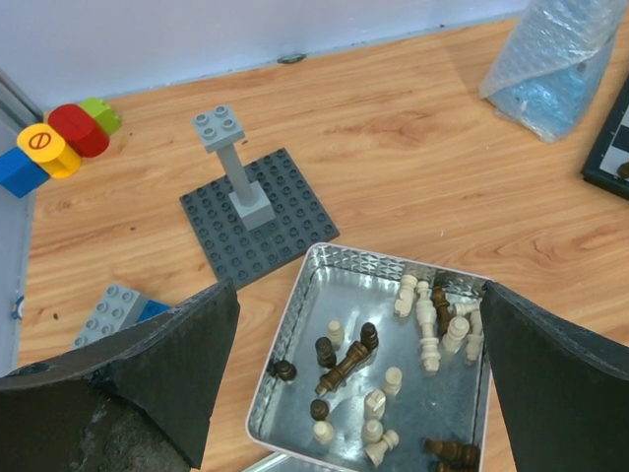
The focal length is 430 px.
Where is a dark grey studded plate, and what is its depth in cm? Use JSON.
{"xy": [246, 253], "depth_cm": 42.4}
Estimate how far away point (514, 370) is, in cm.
11.9
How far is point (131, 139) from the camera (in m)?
0.508
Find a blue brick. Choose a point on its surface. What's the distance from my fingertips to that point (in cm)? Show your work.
Where the fingertips would meet: pixel (358, 290), depth ≈ 14.9 cm
Blue brick: pixel (15, 171), depth ≈ 44.7 cm
Ahead = object depth − fingertip depth = 44.7 − 14.9 = 29.8 cm
Right of the fingertips ≈ -36.8 cm
Down from the fingertips ≈ -9.0 cm
Distance = √(ahead² + right² + down²) = √(29.8² + (-36.8)² + (-9.0)²) = 48.2 cm
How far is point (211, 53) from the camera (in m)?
0.544
